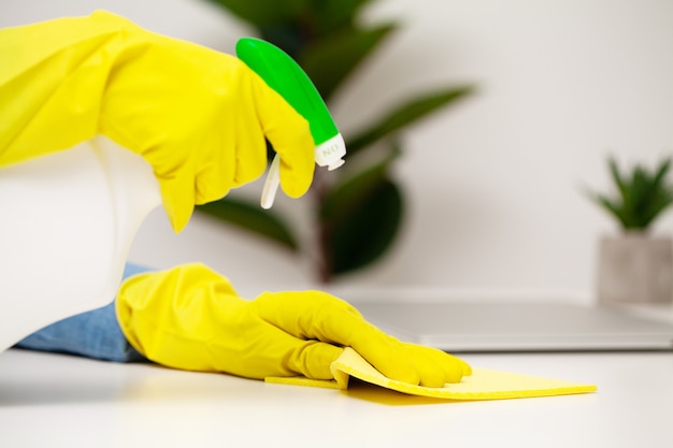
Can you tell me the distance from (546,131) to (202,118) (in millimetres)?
1751

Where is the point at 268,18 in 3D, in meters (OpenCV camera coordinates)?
(-0.15, -0.45, 1.76)

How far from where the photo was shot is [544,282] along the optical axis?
2125 millimetres

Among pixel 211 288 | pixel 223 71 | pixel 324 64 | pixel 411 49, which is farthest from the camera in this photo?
pixel 411 49

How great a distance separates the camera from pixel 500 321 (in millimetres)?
1040

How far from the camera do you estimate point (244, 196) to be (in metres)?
1.88

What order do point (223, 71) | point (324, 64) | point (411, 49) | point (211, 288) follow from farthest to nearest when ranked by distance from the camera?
point (411, 49)
point (324, 64)
point (211, 288)
point (223, 71)

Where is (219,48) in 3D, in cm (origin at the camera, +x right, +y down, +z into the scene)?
(-27, -41, 188)

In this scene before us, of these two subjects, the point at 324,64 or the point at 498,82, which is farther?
the point at 498,82

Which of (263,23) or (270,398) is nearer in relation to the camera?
(270,398)

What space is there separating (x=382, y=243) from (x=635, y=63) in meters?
0.92

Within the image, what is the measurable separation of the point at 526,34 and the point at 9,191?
1.84 meters

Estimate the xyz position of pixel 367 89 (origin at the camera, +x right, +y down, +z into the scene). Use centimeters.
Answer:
(8, -34, 202)

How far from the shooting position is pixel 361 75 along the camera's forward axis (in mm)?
2008

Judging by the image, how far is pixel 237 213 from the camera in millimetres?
1758

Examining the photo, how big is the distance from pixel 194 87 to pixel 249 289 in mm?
1253

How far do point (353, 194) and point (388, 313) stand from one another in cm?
63

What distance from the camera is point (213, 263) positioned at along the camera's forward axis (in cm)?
192

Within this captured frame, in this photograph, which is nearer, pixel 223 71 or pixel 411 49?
pixel 223 71

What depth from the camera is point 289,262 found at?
1.97 m

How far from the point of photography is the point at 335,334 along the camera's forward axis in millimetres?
650

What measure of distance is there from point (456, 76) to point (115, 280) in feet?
5.49

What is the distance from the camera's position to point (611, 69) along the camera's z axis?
86.2 inches
